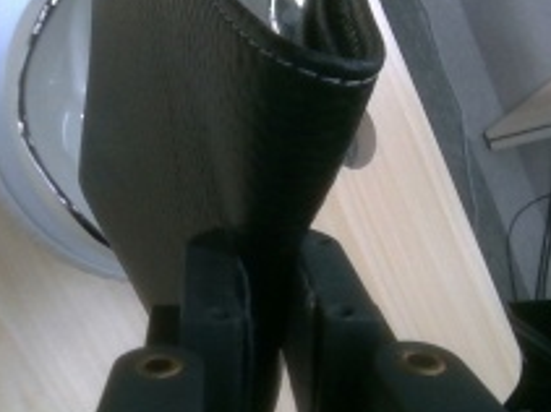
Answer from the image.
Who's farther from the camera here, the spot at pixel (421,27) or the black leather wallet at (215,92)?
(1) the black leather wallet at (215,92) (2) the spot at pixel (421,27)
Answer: 2
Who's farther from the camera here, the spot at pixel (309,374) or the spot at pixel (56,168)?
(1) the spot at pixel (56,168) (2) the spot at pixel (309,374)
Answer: 1
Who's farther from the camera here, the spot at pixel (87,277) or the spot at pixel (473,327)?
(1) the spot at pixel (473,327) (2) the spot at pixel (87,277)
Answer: 1
